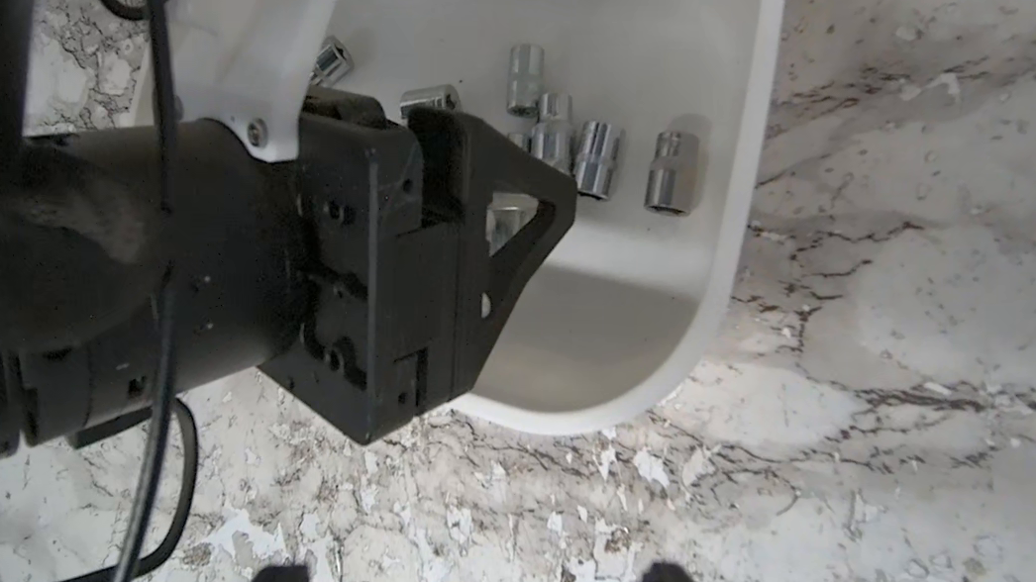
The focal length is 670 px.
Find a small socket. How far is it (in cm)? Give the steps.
Position in the image: (528, 58)
Edges: (525, 44), (525, 117)
Apparent size = 117 - 44 = 73 px
True size ≈ 2.8 cm
Depth = focal length * true size / apparent size = 670 * 2.8 / 73 = 25.7 cm
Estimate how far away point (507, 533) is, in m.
0.247
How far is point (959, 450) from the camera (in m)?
0.191
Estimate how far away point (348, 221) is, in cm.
13.7
